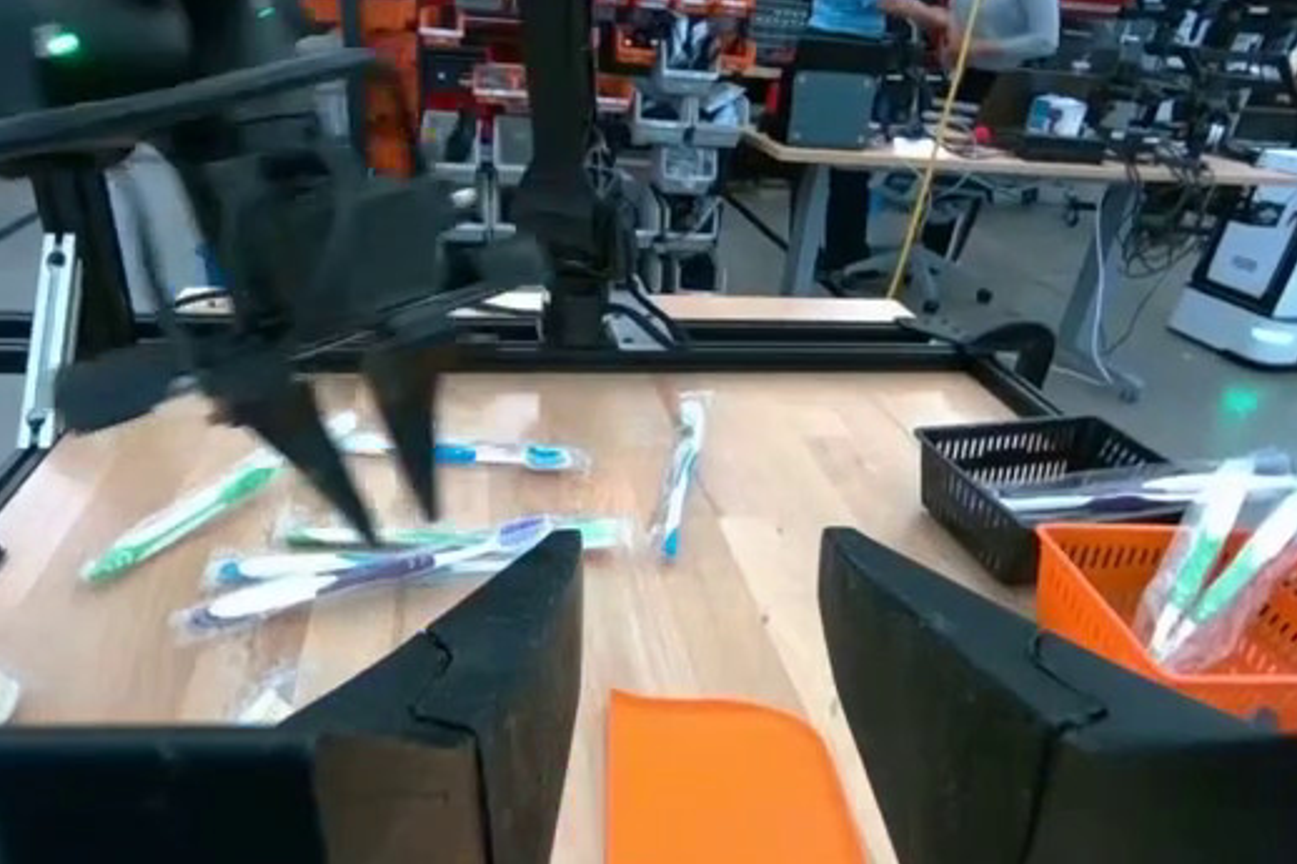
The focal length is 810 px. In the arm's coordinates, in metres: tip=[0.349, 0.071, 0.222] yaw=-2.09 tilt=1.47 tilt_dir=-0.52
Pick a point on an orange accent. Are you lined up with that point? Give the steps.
Orange accent: pixel (724, 792)
Where the gripper would land if lowered straight down: below the image
Gap right in the image ≈ 0.040 m
Gap up in the image ≈ 0.142 m
Image right, in the arm's axes = (cos(yaw), sin(yaw)) = (cos(-2.09), sin(-2.09)) = (-0.496, -0.868)
Image up, in the arm's axes = (-sin(yaw), cos(yaw)) = (0.868, -0.496)
Move = gap right × image right + gap up × image up = 0.040 × (-0.496, -0.868) + 0.142 × (0.868, -0.496) = (0.103, -0.105) m
Target = tip + move = (0.349, 0.071) + (0.103, -0.105) = (0.452, -0.034) m
Distance to move = √(0.103² + (-0.105)²) = 0.147 m
Lined up (within 0.02 m)? 0.147 ≥ 0.02, so no
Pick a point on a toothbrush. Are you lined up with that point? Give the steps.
Toothbrush: pixel (279, 594)
Where the gripper would land if lowered straight down: below the image
Gap right in the image ≈ -0.178 m
Gap up in the image ≈ 0.236 m
Image right, in the arm's axes = (cos(yaw), sin(yaw)) = (cos(-2.09), sin(-2.09)) = (-0.496, -0.868)
Image up, in the arm's axes = (-sin(yaw), cos(yaw)) = (0.868, -0.496)
Move = gap right × image right + gap up × image up = -0.178 × (-0.496, -0.868) + 0.236 × (0.868, -0.496) = (0.293, 0.037) m
Target = tip + move = (0.349, 0.071) + (0.293, 0.037) = (0.642, 0.108) m
Distance to move = √(0.293² + 0.037²) = 0.295 m
Lined up (within 0.02 m)? 0.295 ≥ 0.02, so no
